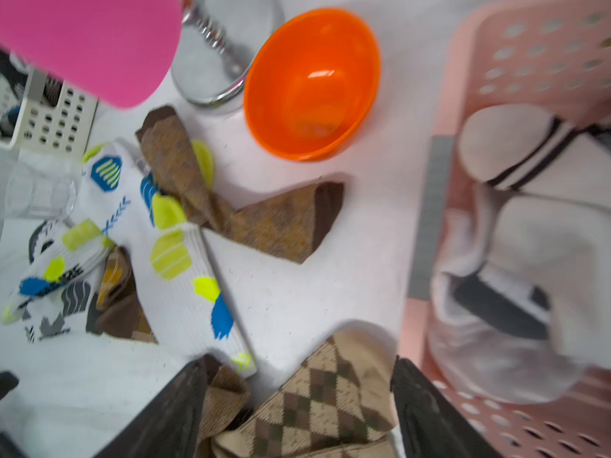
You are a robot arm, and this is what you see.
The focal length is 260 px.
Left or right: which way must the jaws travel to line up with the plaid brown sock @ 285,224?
left
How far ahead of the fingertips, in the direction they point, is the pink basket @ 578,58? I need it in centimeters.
10.6 cm
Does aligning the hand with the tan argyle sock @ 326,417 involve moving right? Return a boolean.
true
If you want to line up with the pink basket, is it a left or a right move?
right
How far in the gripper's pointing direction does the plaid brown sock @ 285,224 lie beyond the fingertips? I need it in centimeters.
14.2 cm
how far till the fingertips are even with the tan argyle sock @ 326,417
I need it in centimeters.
6.3 cm
